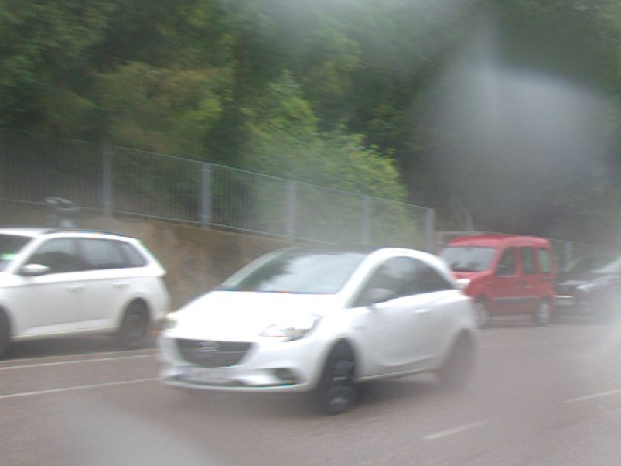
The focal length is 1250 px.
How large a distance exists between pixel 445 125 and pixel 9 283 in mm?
23793

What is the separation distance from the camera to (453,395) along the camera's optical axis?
41.2ft

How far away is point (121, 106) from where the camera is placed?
20228 millimetres

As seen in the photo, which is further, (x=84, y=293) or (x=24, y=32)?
(x=24, y=32)

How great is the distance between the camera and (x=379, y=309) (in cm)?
1180

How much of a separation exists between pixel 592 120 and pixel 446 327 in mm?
22734

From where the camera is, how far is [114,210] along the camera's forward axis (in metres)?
23.2

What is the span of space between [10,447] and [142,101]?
39.8 ft

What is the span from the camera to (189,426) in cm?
985

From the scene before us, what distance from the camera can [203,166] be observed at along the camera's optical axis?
2530 centimetres

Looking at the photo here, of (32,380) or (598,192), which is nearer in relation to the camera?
(32,380)

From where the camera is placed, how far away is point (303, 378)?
36.6 ft

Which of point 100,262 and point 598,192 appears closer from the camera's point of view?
point 100,262

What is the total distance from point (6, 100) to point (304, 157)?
37.0ft

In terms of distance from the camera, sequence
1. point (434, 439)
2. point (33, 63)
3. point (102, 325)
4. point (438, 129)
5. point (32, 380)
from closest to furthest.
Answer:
point (434, 439) → point (32, 380) → point (102, 325) → point (33, 63) → point (438, 129)

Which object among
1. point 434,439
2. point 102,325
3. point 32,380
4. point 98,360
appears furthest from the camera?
point 102,325

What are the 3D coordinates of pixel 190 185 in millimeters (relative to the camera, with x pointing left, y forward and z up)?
(2312, 24571, 875)

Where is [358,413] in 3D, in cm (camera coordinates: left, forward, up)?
(-42, 1095, -151)

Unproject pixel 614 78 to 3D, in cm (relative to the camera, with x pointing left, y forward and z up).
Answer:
(-887, 3601, 431)

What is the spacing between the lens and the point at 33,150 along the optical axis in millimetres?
22812

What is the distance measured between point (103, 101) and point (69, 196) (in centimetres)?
326

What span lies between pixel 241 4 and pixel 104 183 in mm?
4213

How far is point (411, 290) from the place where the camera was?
12052 millimetres
